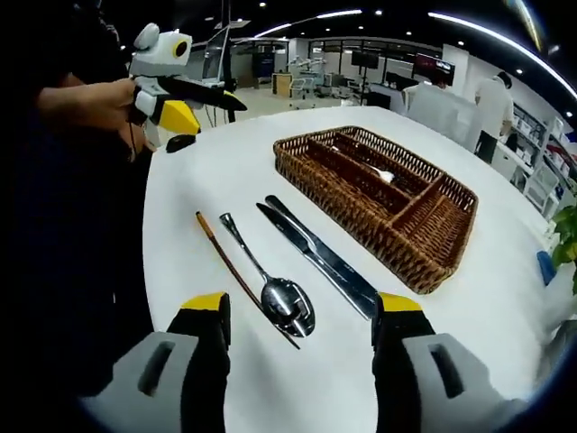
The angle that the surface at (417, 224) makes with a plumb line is 85°.
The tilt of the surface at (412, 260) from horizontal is 88°.
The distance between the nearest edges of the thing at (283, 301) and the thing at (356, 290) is 3.3 cm.
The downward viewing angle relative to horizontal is 45°.
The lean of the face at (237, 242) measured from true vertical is 90°.
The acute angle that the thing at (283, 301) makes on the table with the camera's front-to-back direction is 41°.
